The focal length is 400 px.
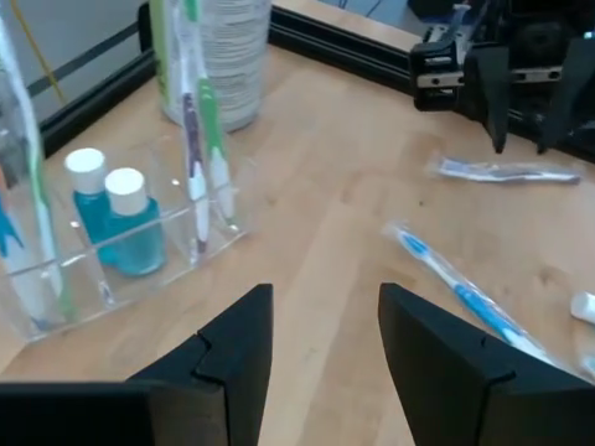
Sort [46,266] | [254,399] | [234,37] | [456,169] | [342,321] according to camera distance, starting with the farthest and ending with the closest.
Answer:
[456,169], [234,37], [342,321], [46,266], [254,399]

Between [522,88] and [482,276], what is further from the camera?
[482,276]

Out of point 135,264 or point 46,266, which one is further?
point 135,264

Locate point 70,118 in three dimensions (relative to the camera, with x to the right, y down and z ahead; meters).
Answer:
(-0.214, -0.099, 0.371)

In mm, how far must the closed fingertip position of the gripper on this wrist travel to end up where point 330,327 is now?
203

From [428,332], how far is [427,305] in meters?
0.015

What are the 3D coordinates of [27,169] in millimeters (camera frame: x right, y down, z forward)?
(-158, -32, 230)

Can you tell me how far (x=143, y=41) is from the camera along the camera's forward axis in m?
0.513

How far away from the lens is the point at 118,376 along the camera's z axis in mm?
256

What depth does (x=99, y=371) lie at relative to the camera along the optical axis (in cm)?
25.6

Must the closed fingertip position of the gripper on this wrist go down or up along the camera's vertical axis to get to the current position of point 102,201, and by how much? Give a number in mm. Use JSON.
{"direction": "up", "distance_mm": 34}

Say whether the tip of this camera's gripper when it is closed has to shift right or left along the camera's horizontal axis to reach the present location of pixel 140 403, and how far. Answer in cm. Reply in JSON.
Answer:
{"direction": "left", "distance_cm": 2.1}

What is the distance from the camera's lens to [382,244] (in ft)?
1.189

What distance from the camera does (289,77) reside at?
508 mm

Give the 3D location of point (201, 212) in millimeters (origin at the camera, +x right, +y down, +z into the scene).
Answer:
(-69, -7, 286)

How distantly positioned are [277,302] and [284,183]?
12.9cm

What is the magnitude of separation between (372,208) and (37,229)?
0.904ft

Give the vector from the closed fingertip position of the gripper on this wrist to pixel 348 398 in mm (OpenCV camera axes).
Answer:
(28, 99, 163)

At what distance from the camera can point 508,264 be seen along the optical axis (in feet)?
1.227

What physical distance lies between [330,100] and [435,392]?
45.3cm

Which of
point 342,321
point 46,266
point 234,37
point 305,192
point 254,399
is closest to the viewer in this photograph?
point 254,399

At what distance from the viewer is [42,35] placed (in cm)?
192.5

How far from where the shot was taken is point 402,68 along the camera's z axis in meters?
0.539

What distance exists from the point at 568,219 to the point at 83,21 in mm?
2394

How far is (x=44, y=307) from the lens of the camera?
0.239m

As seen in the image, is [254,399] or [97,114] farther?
[97,114]

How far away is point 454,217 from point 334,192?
0.122m
